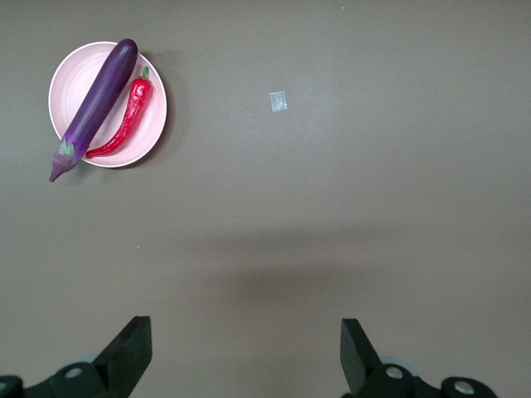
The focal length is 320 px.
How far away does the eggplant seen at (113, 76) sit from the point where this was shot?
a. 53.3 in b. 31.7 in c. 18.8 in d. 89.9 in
c
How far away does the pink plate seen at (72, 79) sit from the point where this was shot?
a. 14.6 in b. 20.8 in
b
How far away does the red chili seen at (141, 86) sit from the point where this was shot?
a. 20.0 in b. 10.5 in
a
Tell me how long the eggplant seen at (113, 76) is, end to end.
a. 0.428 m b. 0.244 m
b
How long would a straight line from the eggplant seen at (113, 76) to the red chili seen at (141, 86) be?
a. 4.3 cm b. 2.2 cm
a
